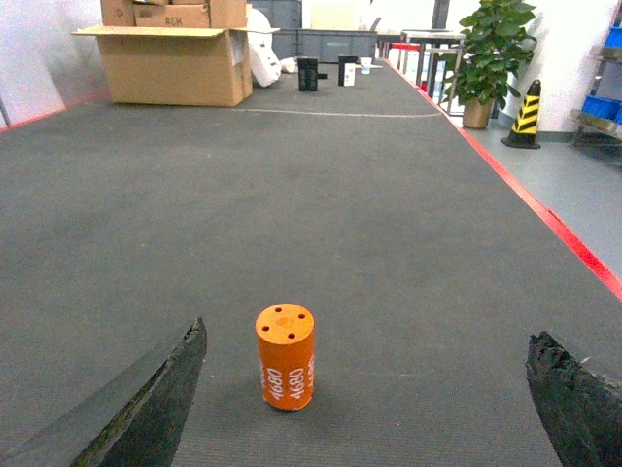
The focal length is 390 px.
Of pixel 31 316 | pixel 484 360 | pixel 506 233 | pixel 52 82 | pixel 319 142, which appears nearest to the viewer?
pixel 484 360

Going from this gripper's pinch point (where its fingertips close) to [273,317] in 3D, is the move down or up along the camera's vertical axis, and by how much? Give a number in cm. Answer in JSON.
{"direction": "down", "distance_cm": 3.8}

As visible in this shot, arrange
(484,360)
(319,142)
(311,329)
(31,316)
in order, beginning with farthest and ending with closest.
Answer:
1. (319,142)
2. (31,316)
3. (484,360)
4. (311,329)

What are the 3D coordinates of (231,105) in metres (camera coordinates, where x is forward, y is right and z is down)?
(1.399, -0.315, -0.496)

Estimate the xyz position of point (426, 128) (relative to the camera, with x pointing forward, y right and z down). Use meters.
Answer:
(1.182, 0.332, -0.347)

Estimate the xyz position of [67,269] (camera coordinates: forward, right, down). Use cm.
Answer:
(50.1, -32.9, 3.6)

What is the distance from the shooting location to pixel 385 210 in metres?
0.679

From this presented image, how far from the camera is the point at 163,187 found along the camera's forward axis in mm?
751

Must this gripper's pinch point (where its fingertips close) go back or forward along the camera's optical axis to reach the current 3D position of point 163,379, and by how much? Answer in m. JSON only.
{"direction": "back", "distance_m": 0.026}

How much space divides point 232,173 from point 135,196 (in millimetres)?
202

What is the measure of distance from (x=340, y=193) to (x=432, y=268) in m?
0.279

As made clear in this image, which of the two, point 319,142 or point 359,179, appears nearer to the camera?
point 359,179

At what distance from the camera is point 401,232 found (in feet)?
2.000

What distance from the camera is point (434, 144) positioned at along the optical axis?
1.041 m

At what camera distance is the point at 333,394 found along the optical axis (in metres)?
0.340

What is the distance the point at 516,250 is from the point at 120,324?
1.758ft

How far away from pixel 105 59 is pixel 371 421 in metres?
1.518

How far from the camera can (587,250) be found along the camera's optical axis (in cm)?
57.9

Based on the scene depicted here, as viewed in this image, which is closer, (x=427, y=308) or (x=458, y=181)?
(x=427, y=308)

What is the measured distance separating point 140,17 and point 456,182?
1209 millimetres

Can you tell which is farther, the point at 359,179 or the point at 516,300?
the point at 359,179

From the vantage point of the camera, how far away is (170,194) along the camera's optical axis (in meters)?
0.723

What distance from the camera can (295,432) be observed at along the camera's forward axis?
1.013 ft

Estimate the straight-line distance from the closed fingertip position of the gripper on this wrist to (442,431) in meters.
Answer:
0.264

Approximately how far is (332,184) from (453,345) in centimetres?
46.0

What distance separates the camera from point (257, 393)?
0.339m

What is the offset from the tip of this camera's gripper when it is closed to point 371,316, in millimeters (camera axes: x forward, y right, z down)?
(329, 51, 61)
